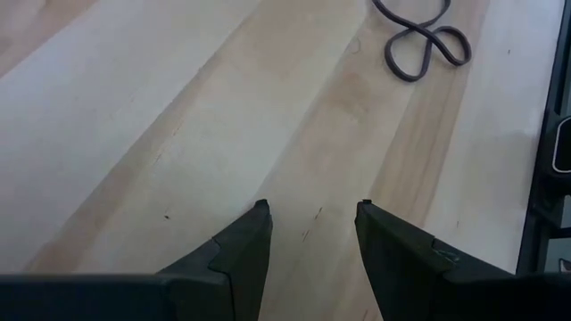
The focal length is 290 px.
Point 460,26 appears at a camera distance of 18.5 centimeters.
Point 503,179 and point 366,294 sit about 11.3 centimeters from each other.
Comparing point 366,294 with point 137,255, the nearer to the camera is point 137,255.
Point 33,253 and point 166,78 differ in depth, and the closer of them is point 33,253.
The depth offset of point 503,179 relative to point 33,258 is 8.1 centimeters.
Measured in 3D, the distance from point 460,26 to point 33,253 is 24.2 centimeters.
